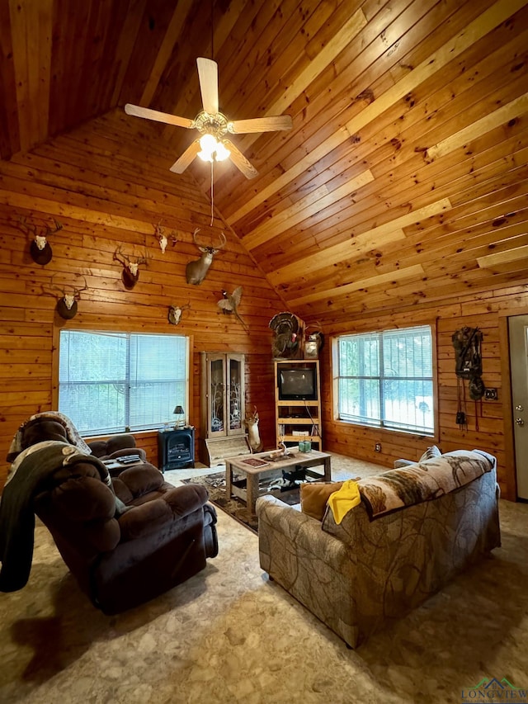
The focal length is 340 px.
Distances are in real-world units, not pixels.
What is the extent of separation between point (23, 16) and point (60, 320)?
293 cm

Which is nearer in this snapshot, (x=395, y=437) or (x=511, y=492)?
(x=511, y=492)

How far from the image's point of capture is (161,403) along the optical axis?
16.7 ft

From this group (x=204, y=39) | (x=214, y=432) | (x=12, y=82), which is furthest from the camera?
(x=214, y=432)

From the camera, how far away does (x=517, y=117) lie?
254cm

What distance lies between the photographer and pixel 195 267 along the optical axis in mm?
5199

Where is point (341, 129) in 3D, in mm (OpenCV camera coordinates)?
(762, -2199, 3330)

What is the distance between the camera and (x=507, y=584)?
2.25m

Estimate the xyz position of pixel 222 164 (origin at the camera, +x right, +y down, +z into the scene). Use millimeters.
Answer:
(-569, -2557, 4605)

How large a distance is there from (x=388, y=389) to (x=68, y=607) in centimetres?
446

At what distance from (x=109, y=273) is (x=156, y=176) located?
1.68 meters

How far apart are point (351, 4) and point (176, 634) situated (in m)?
4.33

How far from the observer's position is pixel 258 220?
16.8 ft

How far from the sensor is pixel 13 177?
4090 millimetres

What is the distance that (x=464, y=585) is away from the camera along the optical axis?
225 cm

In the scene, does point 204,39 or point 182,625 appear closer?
point 182,625

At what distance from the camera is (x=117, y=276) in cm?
473

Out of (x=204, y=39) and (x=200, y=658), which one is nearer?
(x=200, y=658)

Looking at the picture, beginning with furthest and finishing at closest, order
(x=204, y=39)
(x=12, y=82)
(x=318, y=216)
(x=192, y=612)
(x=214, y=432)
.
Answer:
(x=214, y=432) → (x=318, y=216) → (x=204, y=39) → (x=12, y=82) → (x=192, y=612)

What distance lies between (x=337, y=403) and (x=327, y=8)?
4.91 m

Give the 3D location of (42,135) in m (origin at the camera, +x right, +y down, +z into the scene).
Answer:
(-2.71, -2.64, 4.12)

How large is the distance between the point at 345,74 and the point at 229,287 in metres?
3.34

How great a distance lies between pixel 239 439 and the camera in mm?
5469
